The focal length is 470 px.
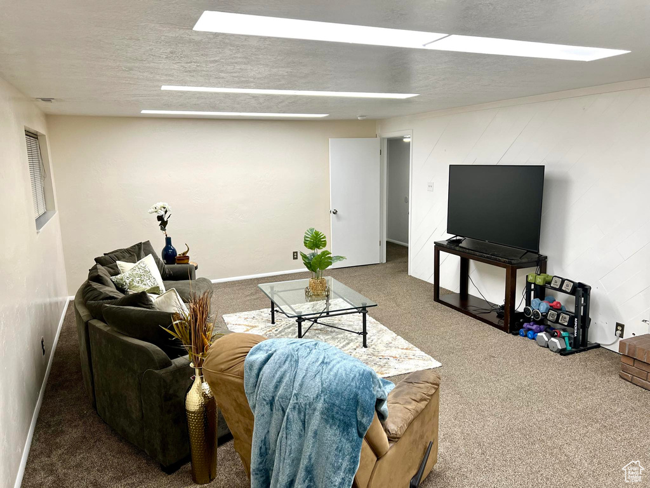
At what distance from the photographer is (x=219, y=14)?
1.88 meters

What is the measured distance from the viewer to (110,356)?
2.82 meters

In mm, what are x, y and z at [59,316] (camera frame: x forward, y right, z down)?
(5043, -2870, 785)

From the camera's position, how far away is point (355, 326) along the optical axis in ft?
15.9

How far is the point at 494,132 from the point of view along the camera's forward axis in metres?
5.21

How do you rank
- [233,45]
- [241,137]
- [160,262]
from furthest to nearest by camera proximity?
1. [241,137]
2. [160,262]
3. [233,45]

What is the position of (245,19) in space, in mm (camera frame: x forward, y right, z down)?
(1964, -335, -944)

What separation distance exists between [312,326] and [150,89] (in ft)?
8.64

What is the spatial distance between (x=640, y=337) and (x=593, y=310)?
62cm

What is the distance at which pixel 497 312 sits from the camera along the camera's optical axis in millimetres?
5020

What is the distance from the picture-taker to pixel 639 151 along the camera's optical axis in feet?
12.6

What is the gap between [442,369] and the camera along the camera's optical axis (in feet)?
12.7

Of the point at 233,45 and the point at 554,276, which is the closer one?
the point at 233,45

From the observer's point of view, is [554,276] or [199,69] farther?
[554,276]

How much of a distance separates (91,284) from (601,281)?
426cm

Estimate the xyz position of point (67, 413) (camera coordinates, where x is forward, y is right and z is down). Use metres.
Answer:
(3.26, -1.80, 1.19)

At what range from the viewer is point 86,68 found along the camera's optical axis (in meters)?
2.89

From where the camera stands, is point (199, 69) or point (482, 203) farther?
point (482, 203)

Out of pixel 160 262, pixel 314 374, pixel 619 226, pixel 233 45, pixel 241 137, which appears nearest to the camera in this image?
pixel 314 374

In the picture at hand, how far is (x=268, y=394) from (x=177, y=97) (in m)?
3.27

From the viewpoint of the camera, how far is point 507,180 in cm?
478

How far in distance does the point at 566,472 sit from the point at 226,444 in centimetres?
197

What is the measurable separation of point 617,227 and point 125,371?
4017 mm
